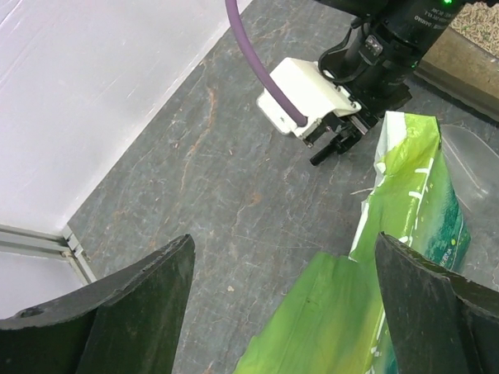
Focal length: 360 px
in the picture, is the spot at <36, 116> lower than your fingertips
no
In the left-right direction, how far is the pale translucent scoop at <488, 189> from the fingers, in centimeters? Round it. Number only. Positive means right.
22
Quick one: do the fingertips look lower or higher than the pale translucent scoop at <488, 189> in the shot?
lower
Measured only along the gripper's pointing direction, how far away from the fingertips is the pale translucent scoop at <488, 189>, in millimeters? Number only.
177
